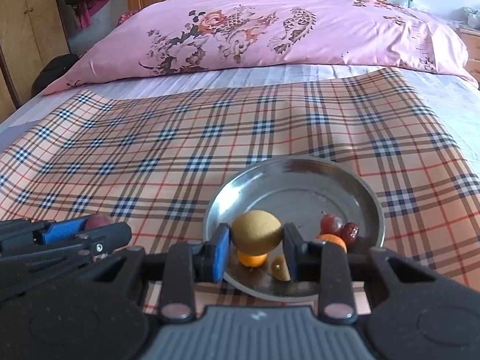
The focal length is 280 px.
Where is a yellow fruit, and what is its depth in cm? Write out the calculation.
Location: (255, 229)
Endpoints: (254, 210), (259, 255)
Apparent size = sqrt((259 - 254)**2 + (255 - 210)**2) = 45 px
True size ~ 2.3 cm
Distance = focal length * true size / apparent size = 280 * 2.3 / 45 = 14.3 cm
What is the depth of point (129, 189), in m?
0.42
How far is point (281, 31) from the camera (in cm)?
81.0
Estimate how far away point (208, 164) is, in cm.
44.4
